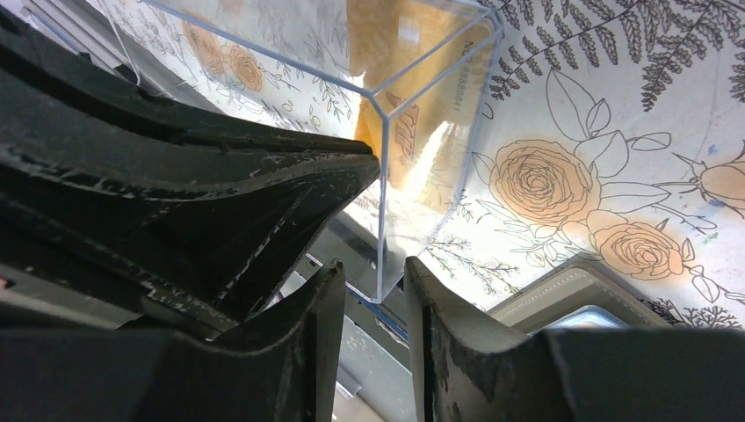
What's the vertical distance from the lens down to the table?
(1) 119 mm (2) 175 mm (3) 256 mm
1
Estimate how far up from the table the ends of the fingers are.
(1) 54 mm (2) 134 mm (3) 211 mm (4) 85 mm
1
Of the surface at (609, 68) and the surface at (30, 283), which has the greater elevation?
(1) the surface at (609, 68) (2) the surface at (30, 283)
2
